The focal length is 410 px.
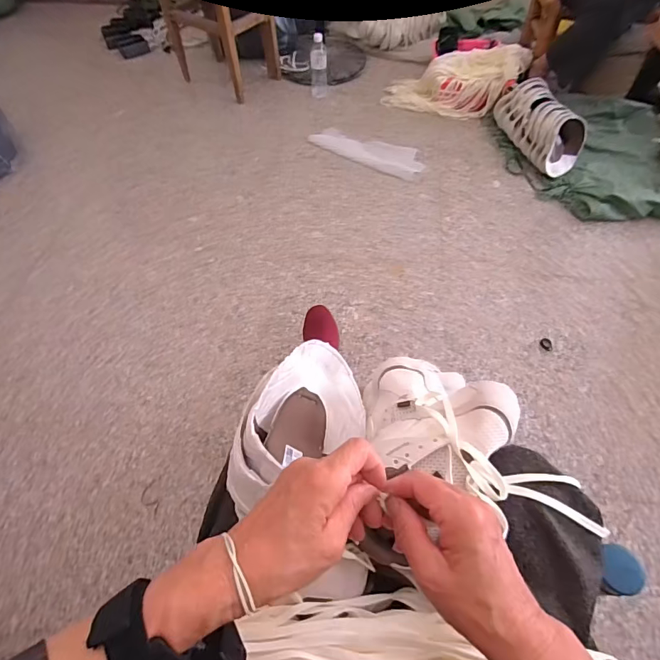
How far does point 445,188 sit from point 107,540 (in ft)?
4.265

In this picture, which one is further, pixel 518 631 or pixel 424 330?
pixel 424 330

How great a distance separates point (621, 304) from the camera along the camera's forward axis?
3.585 feet

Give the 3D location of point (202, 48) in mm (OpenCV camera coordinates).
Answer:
(-560, -1233, 1813)

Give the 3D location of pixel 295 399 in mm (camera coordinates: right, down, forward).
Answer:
(-42, 84, 500)

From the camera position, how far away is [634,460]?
0.877 meters

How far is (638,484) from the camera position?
33.38 inches

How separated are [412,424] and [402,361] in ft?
0.350

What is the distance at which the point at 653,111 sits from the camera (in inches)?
60.48

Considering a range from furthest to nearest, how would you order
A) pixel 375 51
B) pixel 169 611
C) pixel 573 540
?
pixel 375 51, pixel 573 540, pixel 169 611

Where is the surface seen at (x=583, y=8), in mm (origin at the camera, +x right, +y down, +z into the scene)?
(878, -1112, 1432)

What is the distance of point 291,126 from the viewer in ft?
5.031

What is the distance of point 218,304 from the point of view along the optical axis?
1094mm

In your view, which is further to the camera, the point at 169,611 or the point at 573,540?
the point at 573,540

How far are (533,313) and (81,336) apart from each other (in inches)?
45.07

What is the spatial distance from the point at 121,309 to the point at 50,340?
0.171 meters

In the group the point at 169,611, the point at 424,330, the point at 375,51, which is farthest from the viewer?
the point at 375,51

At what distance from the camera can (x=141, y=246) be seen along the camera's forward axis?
1187mm

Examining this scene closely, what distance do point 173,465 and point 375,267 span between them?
0.715 meters

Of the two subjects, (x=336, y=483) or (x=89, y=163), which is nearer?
(x=336, y=483)

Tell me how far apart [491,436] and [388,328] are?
662mm

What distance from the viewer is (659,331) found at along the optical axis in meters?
1.048

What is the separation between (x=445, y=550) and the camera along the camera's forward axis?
27.2cm
